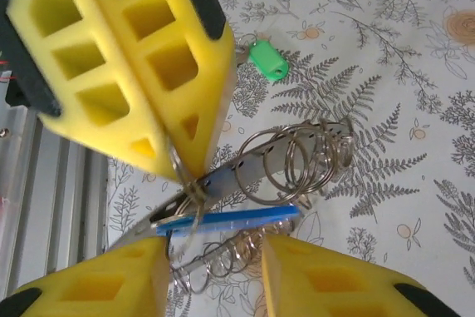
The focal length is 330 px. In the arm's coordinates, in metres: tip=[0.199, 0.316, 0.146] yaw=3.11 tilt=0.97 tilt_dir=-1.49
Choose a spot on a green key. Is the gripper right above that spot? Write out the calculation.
Green key: pixel (267, 59)
Going straight down, the gripper lands at: (247, 286)
Gap right in the picture ≈ 0.029 m
Gap up in the picture ≈ 0.179 m
Picture right, in the arm's axes = (cos(yaw), sin(yaw)) = (cos(3.11), sin(3.11)) = (-1.000, 0.032)
Picture up, in the arm's axes = (-sin(yaw), cos(yaw)) = (-0.032, -1.000)
Move = gap right × picture right + gap up × picture up = 0.029 × (-1.000, 0.032) + 0.179 × (-0.032, -1.000) = (-0.035, -0.178) m
Goal = tip + move = (0.199, 0.316) + (-0.035, -0.178) = (0.164, 0.138) m
Length of the move = √((-0.035)² + (-0.178)²) = 0.181 m
Lined up (within 0.02 m)? 0.181 ≥ 0.02, so no
